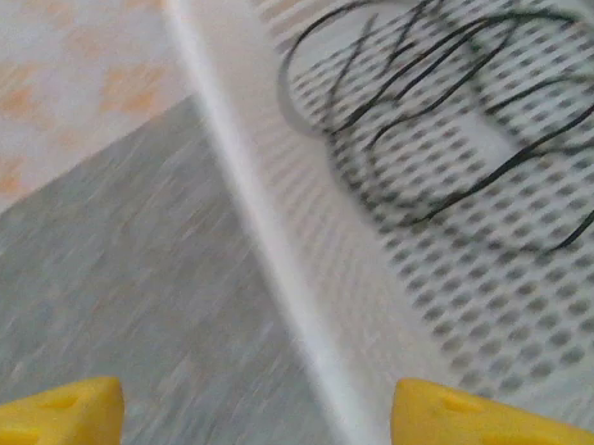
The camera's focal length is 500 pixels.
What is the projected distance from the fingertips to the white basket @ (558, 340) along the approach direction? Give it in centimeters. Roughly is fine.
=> 13 cm
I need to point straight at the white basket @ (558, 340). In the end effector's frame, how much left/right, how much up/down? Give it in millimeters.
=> right 150 mm, down 93 mm
